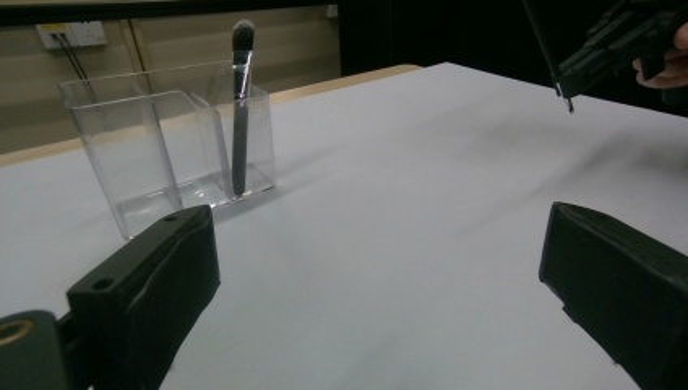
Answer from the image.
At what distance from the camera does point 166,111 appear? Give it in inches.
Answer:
9
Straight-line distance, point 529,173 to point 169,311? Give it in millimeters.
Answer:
362
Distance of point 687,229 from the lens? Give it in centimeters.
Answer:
28
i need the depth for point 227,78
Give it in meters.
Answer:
0.30
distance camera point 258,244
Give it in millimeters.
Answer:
255
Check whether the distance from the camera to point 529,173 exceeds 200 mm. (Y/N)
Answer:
Y
